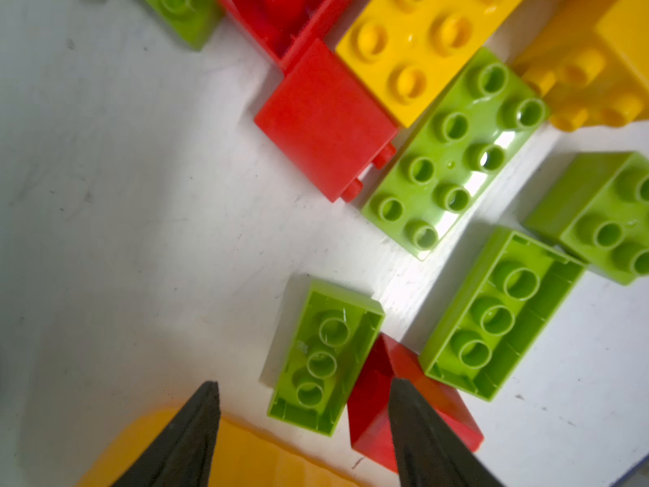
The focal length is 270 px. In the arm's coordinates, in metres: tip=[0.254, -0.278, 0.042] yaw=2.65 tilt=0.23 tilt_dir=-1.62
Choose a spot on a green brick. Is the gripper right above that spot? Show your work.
Green brick: at (340, 322)
Where the gripper would land: (310, 351)
Offset right in the picture ~ 0.013 m
Offset up in the picture ~ 0.012 m
Picture right, in the arm's axes = (cos(yaw), sin(yaw)) = (cos(2.65), sin(2.65)) = (-0.882, 0.472)
Picture up, in the arm's axes = (-sin(yaw), cos(yaw)) = (-0.472, -0.882)
Move = offset right * picture right + offset up * picture up = 0.013 * (-0.882, 0.472) + 0.012 * (-0.472, -0.882) = (-0.017, -0.004) m
Goal = tip + move = (0.254, -0.278) + (-0.017, -0.004) = (0.237, -0.282) m
Length of the move = sqrt((-0.017)**2 + (-0.004)**2) = 0.017 m
Lined up (within 0.02 m)? 0.017 < 0.02, so yes
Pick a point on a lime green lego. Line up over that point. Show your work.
Lime green lego: at (486, 114)
Where the gripper would land: (310, 351)
Offset right in the picture ~ 0.060 m
Offset up in the picture ~ 0.088 m
Picture right, in the arm's axes = (cos(yaw), sin(yaw)) = (cos(2.65), sin(2.65)) = (-0.882, 0.472)
Picture up, in the arm's axes = (-sin(yaw), cos(yaw)) = (-0.472, -0.882)
Move = offset right * picture right + offset up * picture up = 0.060 * (-0.882, 0.472) + 0.088 * (-0.472, -0.882) = (-0.094, -0.049) m
Goal = tip + move = (0.254, -0.278) + (-0.094, -0.049) = (0.160, -0.327) m
Length of the move = sqrt((-0.094)**2 + (-0.049)**2) = 0.106 m
Already lined up (within 0.02 m)? 0.106 >= 0.02, so no
